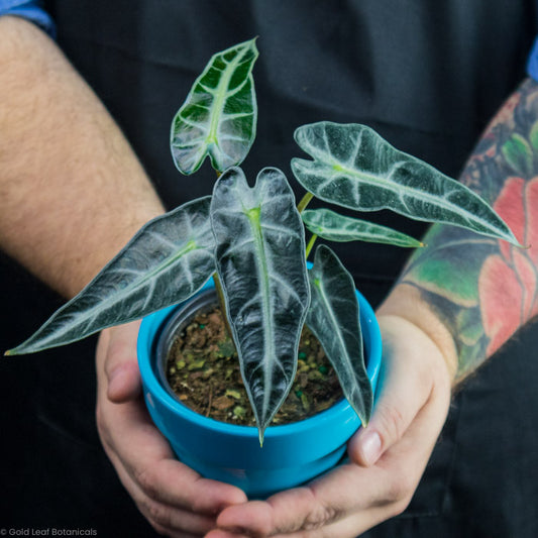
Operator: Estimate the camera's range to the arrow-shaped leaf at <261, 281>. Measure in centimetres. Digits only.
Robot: 43.5
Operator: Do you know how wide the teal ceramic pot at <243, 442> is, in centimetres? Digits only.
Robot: 13.9
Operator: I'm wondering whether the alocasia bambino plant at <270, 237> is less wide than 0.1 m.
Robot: No.
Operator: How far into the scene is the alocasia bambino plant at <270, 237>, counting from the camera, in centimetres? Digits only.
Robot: 44.5
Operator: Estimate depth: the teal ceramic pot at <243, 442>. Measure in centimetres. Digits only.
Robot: 50.9
